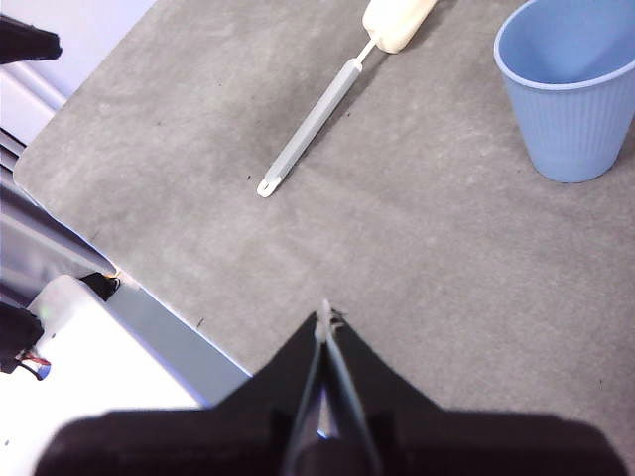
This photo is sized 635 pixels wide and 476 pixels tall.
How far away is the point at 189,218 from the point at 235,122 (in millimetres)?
131

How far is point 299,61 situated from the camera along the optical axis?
0.529 meters

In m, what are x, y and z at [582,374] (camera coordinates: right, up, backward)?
(0.149, -0.080, -0.261)

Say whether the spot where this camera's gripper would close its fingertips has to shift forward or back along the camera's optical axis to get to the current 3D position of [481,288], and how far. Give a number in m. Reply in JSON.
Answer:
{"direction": "forward", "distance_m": 0.176}

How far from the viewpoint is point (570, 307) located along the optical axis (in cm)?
28.0

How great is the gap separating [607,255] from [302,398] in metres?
0.273

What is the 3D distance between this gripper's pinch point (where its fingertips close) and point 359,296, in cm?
21.7

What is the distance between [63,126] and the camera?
716 millimetres

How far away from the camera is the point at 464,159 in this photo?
0.366m

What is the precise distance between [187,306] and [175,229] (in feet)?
0.329

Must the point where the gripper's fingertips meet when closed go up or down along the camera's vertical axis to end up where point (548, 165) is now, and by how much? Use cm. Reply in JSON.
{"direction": "up", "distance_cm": 7.5}

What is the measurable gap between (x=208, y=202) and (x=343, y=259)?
184 millimetres

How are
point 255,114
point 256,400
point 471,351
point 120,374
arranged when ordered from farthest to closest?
point 255,114, point 120,374, point 471,351, point 256,400

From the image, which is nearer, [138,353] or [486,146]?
[486,146]

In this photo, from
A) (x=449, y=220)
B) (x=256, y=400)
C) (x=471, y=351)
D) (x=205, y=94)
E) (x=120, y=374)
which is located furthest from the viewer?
(x=205, y=94)

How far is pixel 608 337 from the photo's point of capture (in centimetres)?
26.4

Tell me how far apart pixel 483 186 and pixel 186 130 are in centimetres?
37.9

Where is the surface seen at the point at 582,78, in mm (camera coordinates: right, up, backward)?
(165, 101, -288)

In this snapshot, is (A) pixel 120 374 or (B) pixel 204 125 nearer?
(A) pixel 120 374

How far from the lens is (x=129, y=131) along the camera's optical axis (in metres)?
0.619

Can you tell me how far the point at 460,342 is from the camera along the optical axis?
0.299 metres

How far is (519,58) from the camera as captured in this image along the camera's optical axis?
0.918 feet

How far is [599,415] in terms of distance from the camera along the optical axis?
248 millimetres

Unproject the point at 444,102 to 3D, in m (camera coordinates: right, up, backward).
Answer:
(0.108, 0.121, -0.404)

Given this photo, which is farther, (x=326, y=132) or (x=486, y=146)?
(x=326, y=132)

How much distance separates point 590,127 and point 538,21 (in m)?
0.074

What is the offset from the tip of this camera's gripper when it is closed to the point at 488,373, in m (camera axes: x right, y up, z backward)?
(0.103, -0.060, -0.149)
